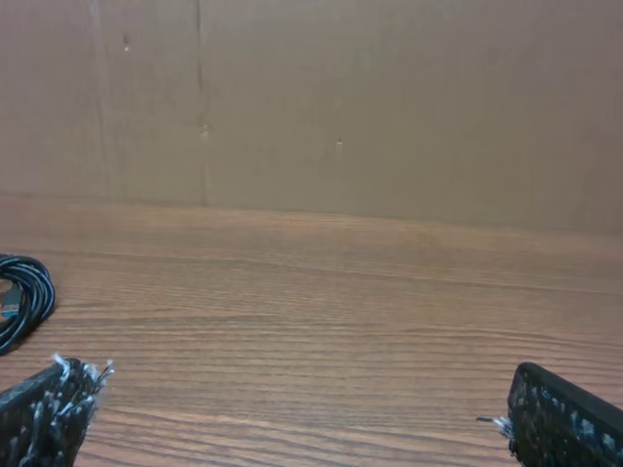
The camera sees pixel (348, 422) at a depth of 303 mm.
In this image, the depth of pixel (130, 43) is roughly 549 mm.
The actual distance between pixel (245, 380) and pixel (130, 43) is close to 466 mm.
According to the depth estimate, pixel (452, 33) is 524 mm from the camera.
